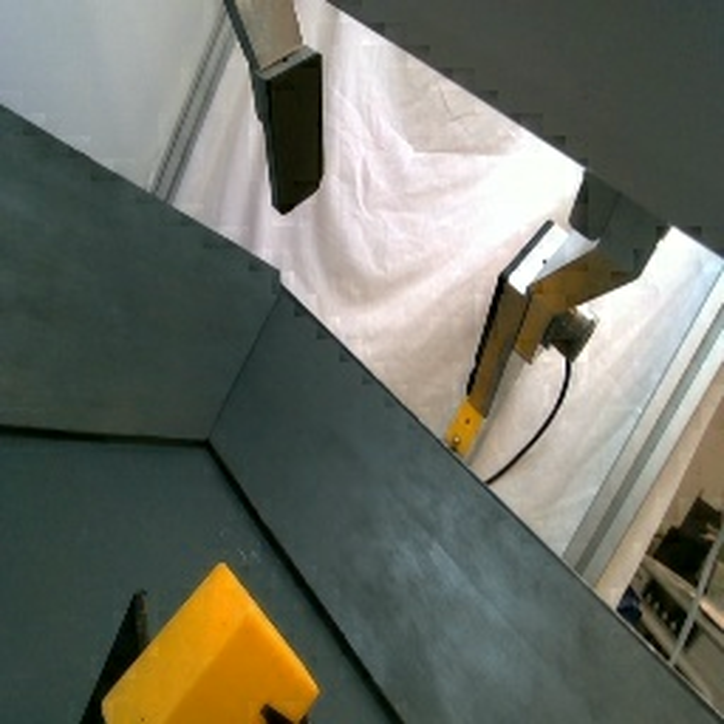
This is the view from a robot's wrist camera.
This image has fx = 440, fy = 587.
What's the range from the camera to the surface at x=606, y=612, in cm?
Approximately 42.2 cm
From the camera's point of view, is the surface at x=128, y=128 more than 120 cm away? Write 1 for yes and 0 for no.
0
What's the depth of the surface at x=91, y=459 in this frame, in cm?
Approximately 39.3 cm
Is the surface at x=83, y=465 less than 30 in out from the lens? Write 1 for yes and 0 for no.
1
